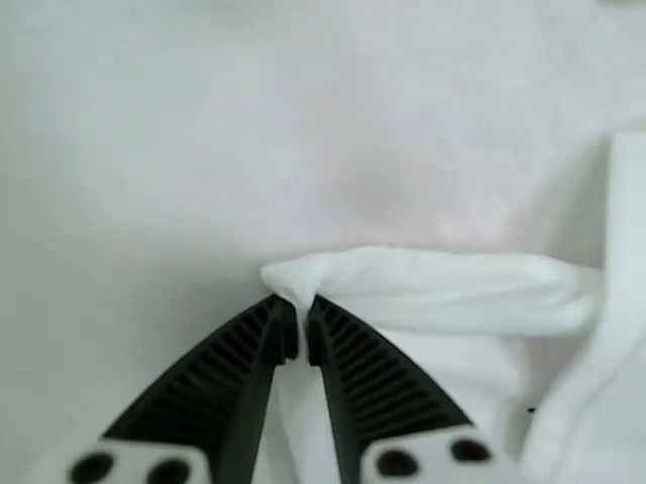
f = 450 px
(1) Does the camera see point (113, 69) at a greater distance than point (473, 217)?
Solution: nope
(2) how far away is point (303, 217) from the camera in this shot
A rough figure will do.
Solution: 13 cm.
(3) Which of point (153, 313) or point (245, 38) is the shorter distance from the camera?
Solution: Point (245, 38) is closer to the camera.
(4) How far from the camera would you say point (284, 150) is? A rough figure will do.
Solution: 12 cm or so.
